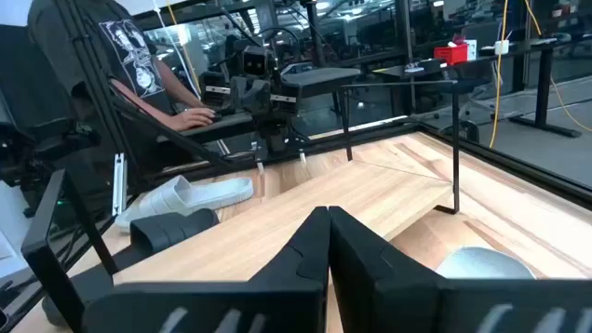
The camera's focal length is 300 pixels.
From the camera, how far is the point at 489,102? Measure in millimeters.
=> Approx. 3357 millimeters.
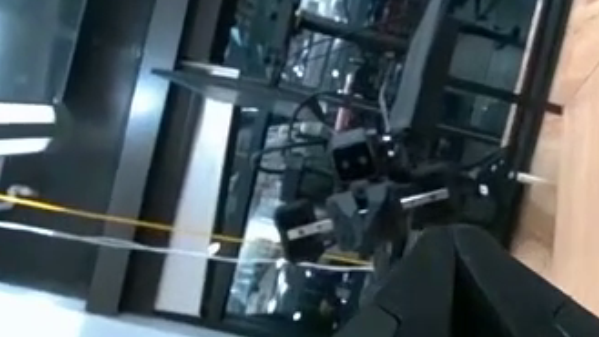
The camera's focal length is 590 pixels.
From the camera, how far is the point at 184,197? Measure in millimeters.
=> Approx. 3861 millimeters.
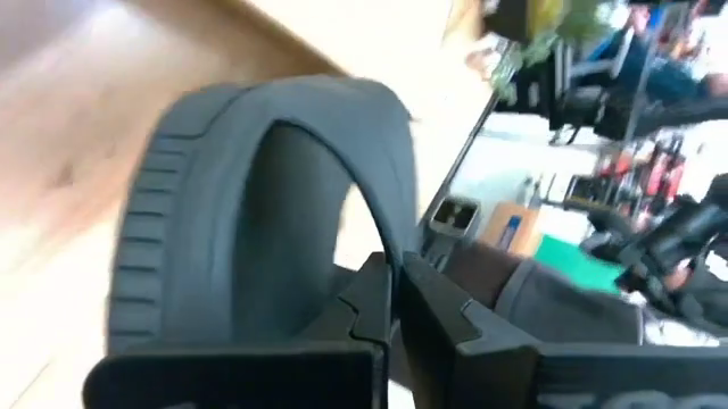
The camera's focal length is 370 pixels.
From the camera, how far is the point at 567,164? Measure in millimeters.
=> Approx. 4028 millimeters.
